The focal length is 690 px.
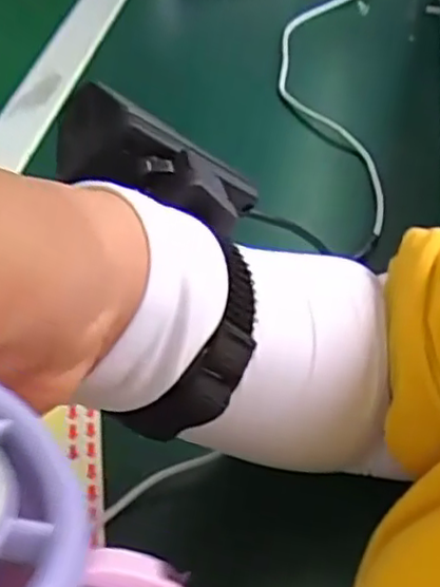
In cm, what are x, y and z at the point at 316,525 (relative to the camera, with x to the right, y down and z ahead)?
(5.6, 13.6, 39.2)

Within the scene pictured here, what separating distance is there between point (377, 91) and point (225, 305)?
641mm

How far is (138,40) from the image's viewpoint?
0.663 metres

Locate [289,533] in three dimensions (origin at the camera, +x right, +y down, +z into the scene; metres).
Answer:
(0.041, 0.142, 0.395)

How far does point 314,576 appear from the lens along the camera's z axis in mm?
394

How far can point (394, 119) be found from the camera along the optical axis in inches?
32.28

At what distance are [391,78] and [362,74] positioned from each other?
0.118 feet

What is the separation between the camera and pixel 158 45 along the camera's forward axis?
2.181 feet

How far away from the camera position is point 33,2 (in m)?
0.911

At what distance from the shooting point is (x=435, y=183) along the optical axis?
0.904m

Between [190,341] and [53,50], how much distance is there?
0.485 metres

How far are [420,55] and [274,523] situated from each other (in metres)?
0.542

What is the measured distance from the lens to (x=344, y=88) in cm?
76.3

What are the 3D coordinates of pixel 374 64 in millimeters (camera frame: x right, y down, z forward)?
(157, -227, 744)

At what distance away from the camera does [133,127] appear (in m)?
0.210

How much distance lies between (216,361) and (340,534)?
0.767ft

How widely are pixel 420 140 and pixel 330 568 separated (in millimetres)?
595

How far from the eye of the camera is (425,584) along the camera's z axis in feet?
0.699
